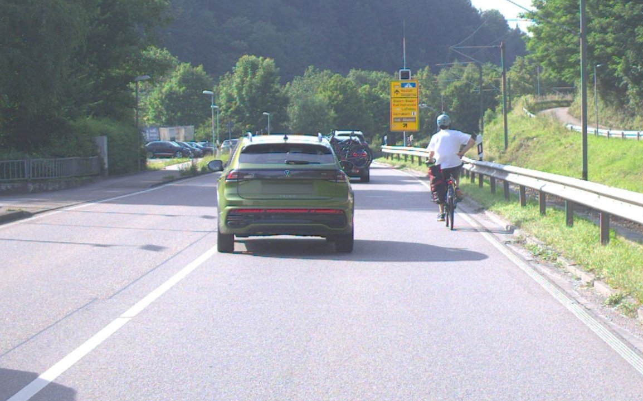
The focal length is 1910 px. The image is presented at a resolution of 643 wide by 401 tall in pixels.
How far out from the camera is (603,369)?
40.5 ft

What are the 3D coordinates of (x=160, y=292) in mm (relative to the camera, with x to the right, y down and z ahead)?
(-1512, 857, 18040)

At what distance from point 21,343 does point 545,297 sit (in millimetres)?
5794

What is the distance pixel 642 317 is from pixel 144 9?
181 ft

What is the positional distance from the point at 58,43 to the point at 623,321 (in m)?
37.0

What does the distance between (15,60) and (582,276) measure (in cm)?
3152

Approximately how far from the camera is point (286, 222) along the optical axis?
22.7 meters

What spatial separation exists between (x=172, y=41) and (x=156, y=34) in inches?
54.5

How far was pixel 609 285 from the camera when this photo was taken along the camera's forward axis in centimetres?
1865

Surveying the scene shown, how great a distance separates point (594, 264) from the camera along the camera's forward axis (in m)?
20.6

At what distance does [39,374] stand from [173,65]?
60.3m

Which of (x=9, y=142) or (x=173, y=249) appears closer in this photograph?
(x=173, y=249)

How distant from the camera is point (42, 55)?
164 feet

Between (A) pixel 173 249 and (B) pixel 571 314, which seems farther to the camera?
(A) pixel 173 249

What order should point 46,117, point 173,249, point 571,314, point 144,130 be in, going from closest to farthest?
point 571,314, point 173,249, point 46,117, point 144,130

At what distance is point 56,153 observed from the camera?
173ft

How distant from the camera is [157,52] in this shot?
2836 inches

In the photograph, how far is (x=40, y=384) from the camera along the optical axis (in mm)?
11561

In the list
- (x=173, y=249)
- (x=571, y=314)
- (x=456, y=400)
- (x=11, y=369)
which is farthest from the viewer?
(x=173, y=249)

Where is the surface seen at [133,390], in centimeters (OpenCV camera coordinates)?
(-110, 111, 1128)

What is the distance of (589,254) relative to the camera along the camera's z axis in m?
21.7

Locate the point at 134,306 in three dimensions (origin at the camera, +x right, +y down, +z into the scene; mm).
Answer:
(-1632, 917, 16761)

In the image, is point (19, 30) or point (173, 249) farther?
point (19, 30)
